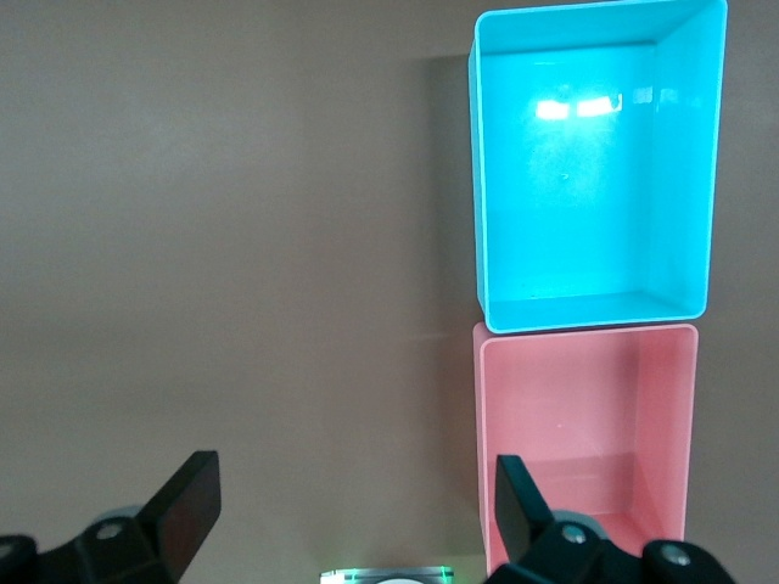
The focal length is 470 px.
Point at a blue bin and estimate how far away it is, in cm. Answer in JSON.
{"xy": [597, 96], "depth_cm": 55.4}
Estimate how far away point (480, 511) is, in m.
0.667
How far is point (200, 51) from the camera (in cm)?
53.9
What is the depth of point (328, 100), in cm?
55.1
